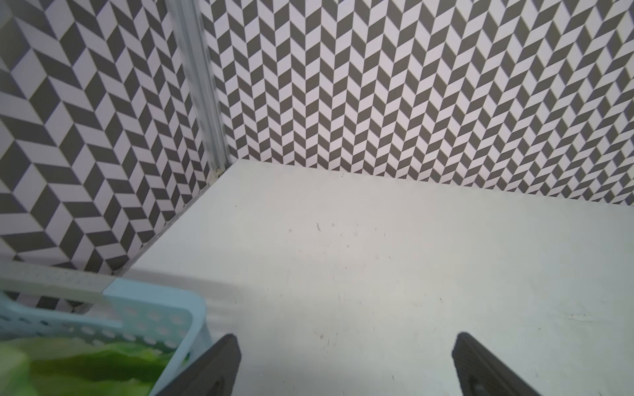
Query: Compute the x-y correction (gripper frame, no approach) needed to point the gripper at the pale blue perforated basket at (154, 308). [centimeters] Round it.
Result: Move the gripper 12 cm left and 3 cm down.
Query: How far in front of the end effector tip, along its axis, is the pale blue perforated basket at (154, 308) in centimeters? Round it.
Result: The pale blue perforated basket at (154, 308): 4 cm.
